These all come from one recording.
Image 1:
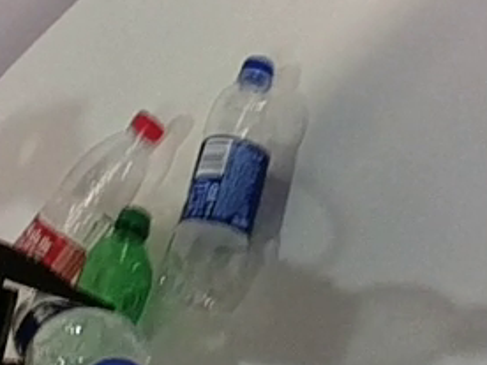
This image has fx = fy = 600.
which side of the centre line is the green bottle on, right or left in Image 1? left
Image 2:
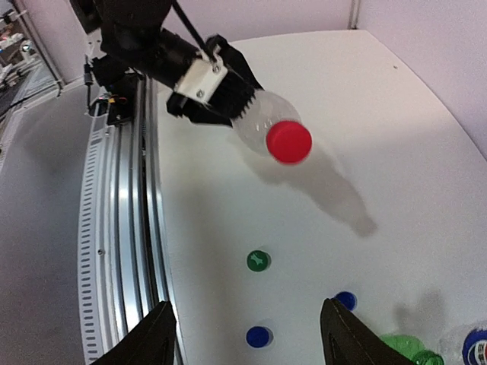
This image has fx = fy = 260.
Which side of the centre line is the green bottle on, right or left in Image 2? right
